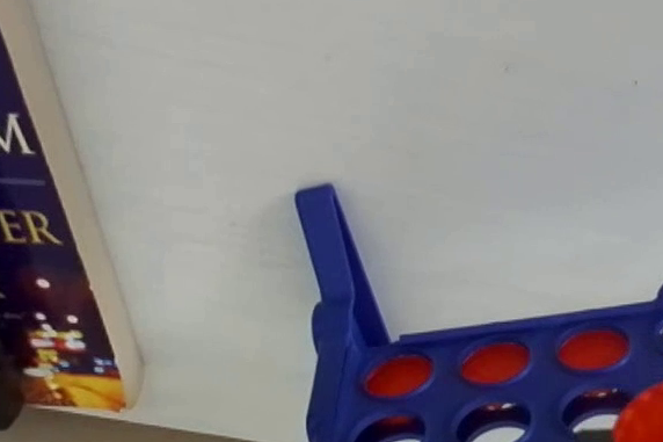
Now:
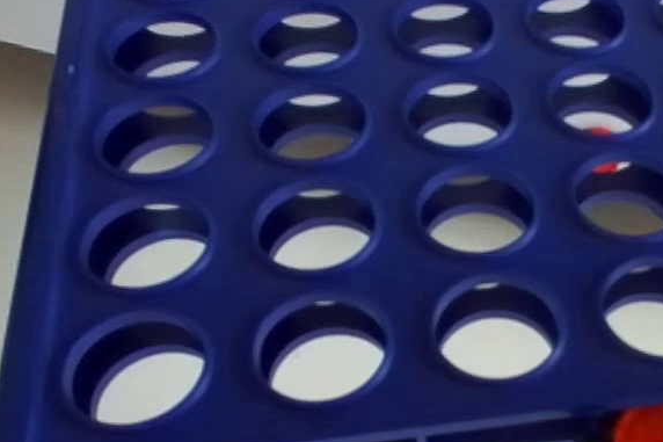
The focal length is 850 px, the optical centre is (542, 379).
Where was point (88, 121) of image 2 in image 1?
out of view
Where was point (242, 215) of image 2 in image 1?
out of view
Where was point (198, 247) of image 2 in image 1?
out of view
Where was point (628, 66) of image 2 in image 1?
out of view
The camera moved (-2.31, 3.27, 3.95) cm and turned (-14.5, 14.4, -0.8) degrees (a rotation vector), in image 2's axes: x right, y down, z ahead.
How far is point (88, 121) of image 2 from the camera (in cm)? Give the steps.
Same point in image 1: out of view, so can't triangulate
Depth by eye ≈ 19.3 cm
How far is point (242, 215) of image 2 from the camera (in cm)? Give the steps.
Same point in image 1: out of view, so can't triangulate
Depth by eye ≈ 18.2 cm
